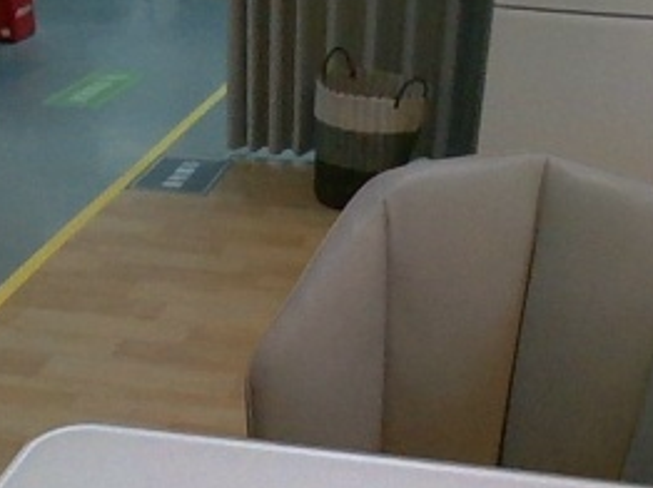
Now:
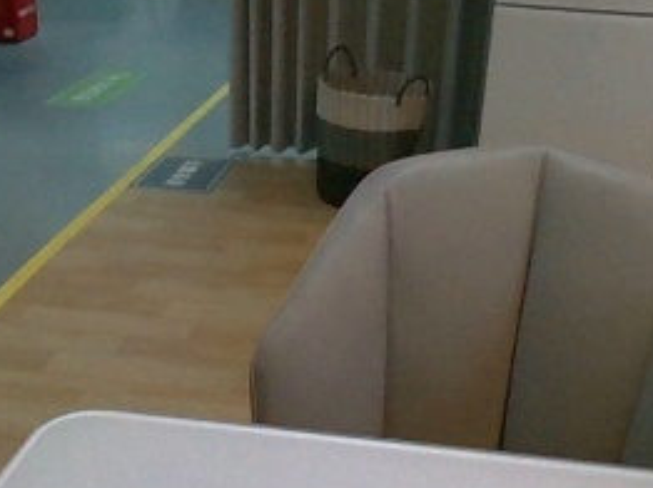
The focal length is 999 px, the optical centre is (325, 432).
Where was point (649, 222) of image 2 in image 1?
[652, 234]
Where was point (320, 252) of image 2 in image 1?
[316, 263]
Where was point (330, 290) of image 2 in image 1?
[326, 302]
